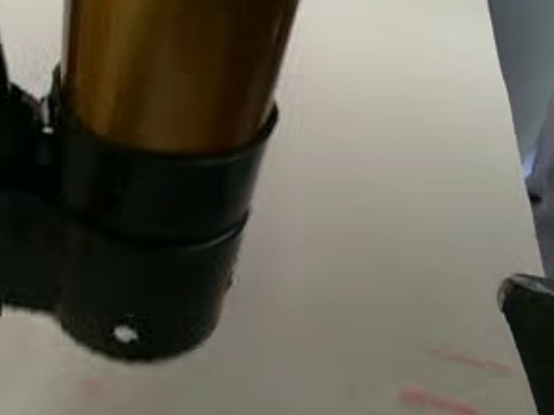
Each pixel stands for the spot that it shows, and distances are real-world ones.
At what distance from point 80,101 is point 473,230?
0.628ft

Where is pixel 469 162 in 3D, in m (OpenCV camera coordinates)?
(0.072, -0.017, 0.294)

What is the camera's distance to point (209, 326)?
4.37 inches

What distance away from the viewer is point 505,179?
0.956 ft

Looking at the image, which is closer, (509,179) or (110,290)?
(110,290)

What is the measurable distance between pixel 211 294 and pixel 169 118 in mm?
30

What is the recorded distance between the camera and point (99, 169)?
89mm

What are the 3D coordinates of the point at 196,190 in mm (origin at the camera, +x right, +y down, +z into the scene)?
(-10, -2, 91)

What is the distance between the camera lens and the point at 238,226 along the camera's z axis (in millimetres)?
102

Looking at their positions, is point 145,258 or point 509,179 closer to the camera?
point 145,258

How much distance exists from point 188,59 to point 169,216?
0.81 inches

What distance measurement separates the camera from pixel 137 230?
93mm

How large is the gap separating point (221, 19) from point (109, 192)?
2.5cm

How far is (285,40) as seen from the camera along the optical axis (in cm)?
9.0

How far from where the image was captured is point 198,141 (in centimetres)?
8.8

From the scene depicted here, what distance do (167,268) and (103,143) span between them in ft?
0.064

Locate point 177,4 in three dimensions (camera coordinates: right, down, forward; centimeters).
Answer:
(-1.1, -2.1, 7.8)

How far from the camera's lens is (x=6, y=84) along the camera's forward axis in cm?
9.2

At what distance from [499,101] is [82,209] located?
11.26 inches

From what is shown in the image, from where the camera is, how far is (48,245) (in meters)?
0.100
